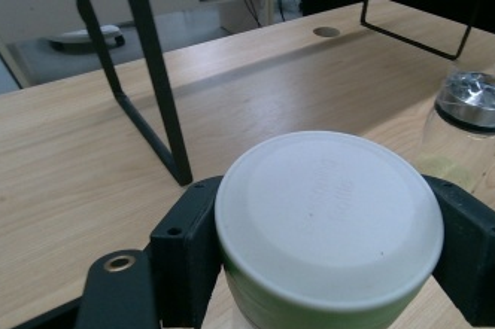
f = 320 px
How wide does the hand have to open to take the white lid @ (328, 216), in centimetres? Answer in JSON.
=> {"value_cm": 5.6}
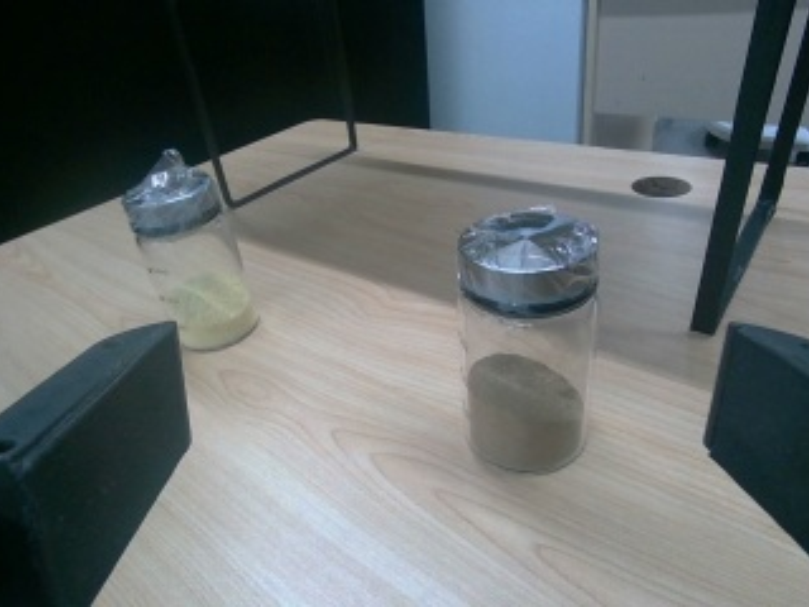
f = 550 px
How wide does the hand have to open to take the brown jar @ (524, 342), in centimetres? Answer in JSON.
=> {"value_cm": 5.6}
